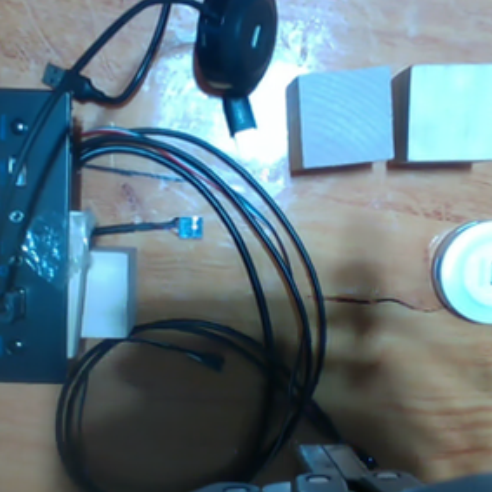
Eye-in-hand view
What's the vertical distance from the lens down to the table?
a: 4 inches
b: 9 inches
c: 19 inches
c

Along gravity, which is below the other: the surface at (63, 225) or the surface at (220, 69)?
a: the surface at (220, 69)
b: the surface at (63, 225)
a

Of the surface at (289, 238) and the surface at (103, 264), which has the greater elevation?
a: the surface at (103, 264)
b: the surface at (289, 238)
a

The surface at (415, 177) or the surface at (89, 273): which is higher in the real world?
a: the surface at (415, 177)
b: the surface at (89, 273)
b

